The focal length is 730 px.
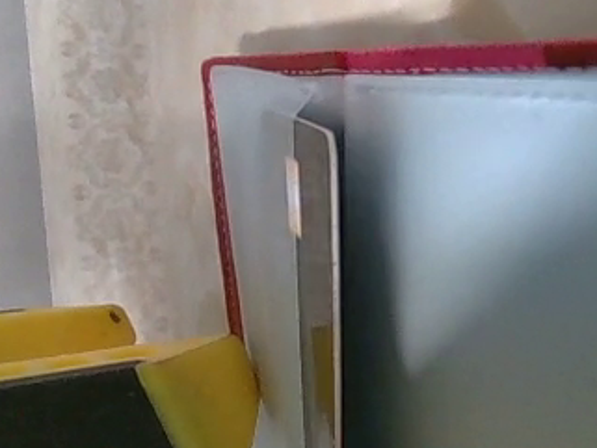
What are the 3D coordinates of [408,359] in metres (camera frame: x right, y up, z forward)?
(0.015, -0.019, 0.101)

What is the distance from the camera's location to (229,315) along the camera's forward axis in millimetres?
175

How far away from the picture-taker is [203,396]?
0.436 ft

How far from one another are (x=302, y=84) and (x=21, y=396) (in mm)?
66

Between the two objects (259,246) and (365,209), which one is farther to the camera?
(259,246)

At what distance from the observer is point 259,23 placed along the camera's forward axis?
0.16 metres

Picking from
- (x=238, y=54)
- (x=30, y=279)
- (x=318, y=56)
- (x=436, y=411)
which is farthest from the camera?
(x=30, y=279)

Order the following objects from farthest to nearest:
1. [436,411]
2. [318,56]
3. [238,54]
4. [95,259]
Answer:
[95,259] > [238,54] > [318,56] > [436,411]

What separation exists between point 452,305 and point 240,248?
7.2 cm

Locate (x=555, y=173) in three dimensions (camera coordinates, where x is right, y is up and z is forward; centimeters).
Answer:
(2.6, 0.5, 7.3)

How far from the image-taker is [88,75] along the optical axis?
340 mm

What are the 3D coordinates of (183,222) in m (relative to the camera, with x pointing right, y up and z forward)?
(-0.034, 0.001, 0.221)

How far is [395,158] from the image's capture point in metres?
0.10

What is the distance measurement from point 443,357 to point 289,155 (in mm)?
47

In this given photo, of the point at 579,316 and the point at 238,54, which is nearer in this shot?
the point at 579,316

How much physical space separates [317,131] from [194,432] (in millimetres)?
57

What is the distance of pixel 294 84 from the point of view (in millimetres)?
124

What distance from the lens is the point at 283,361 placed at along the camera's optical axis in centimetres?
13.6

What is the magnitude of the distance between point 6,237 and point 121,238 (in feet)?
1.08

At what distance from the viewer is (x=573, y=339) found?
0.238 feet

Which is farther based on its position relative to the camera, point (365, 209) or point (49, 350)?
point (49, 350)

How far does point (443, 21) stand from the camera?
99mm
